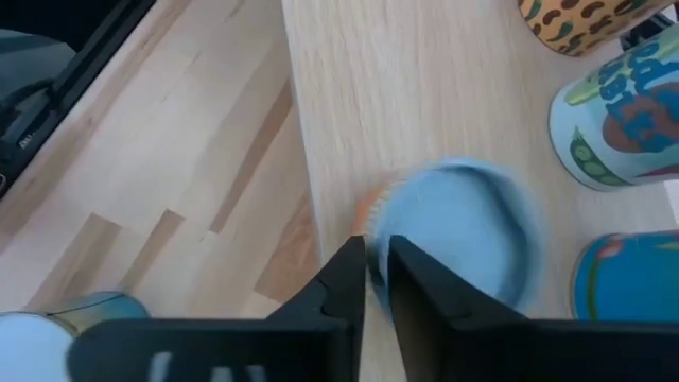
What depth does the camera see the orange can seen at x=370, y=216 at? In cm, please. The depth is 11.8 centimetres.
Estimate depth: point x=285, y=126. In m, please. Looks like 0.299 metres.
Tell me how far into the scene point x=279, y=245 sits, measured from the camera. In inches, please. The camera is 11.0 inches from point x=279, y=245.
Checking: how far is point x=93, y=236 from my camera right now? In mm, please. Looks like 249 millimetres.
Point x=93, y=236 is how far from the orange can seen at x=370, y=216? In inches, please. Roughly 9.3 inches.
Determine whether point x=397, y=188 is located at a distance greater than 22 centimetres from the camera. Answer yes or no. No.
